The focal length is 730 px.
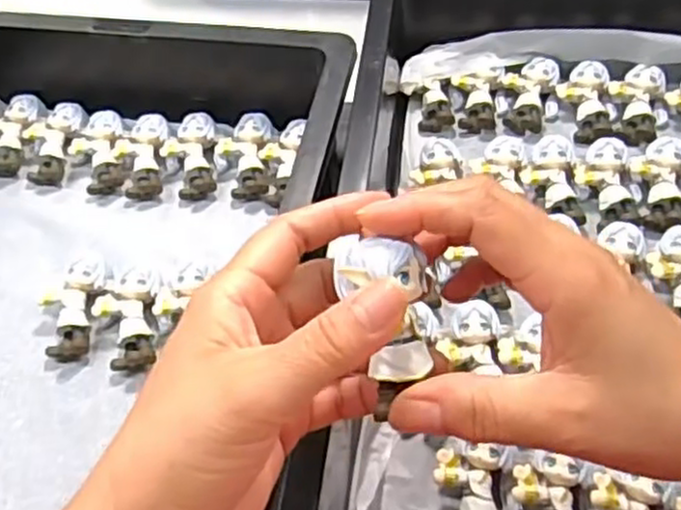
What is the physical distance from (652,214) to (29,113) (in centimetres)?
42.3

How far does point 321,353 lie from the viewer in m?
0.22

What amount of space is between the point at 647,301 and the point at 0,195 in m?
0.42

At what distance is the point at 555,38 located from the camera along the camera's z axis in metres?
0.49

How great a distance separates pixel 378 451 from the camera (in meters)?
0.40

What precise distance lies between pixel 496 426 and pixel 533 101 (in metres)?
0.30

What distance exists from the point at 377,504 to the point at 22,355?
0.22 metres

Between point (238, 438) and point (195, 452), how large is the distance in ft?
0.04

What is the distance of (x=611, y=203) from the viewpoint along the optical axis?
44.7 centimetres

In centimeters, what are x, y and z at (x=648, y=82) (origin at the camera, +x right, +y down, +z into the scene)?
(21.2, -11.9, 48.3)

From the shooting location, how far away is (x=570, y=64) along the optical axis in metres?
0.50

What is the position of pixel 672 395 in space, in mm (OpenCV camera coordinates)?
(106, 43, 240)

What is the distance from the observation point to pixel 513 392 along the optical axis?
245mm

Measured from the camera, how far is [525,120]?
48.9 centimetres

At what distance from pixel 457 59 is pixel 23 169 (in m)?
0.31

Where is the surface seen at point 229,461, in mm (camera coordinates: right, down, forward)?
(-30, 55, 217)

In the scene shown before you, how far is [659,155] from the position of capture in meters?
0.46

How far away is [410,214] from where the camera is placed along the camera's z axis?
248 mm
